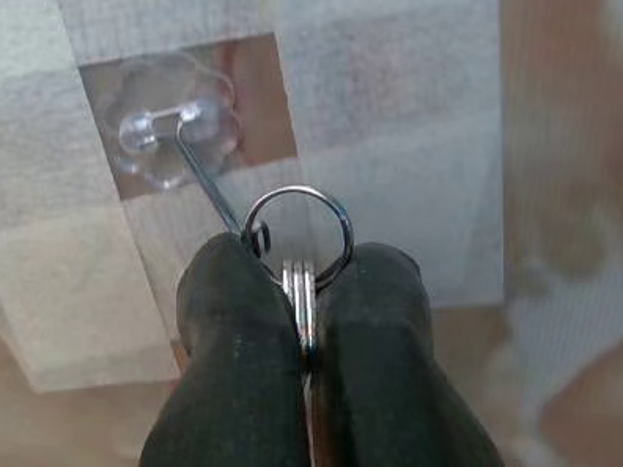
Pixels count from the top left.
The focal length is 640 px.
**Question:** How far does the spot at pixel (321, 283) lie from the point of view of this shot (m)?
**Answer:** 0.111 m.

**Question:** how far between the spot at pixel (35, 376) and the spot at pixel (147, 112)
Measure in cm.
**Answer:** 6.7 cm.

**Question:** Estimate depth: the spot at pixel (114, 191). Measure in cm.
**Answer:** 10.9 cm.

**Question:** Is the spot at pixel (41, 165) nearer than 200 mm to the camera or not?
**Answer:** Yes.

